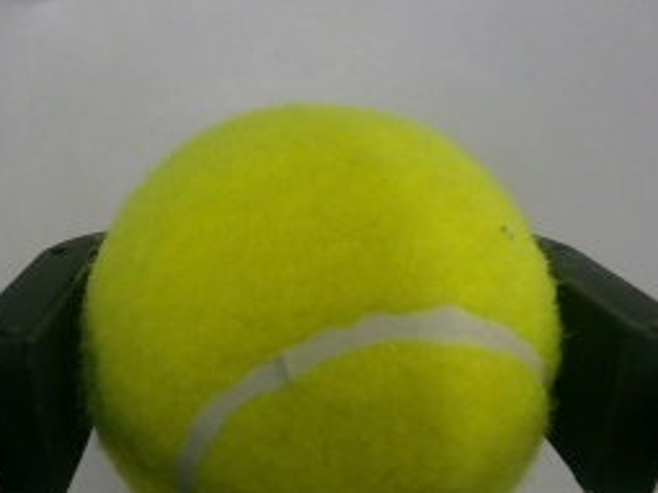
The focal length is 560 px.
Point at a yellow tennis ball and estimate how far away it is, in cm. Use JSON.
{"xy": [321, 323], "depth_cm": 6.3}
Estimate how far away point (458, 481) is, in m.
0.065
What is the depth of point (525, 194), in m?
0.166
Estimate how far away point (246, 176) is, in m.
0.071
